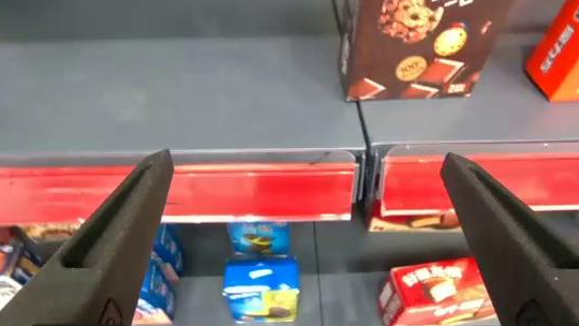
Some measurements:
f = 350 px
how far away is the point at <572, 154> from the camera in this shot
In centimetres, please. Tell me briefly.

Looks like 21.4 cm.

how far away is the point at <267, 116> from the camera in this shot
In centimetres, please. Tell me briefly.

Looks like 24.1 cm.

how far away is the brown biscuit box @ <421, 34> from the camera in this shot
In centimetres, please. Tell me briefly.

Looks like 21.2 cm.

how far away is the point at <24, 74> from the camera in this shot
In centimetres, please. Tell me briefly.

Looks like 27.8 cm.

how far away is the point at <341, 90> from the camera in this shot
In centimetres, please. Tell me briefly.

Looks like 25.8 cm.

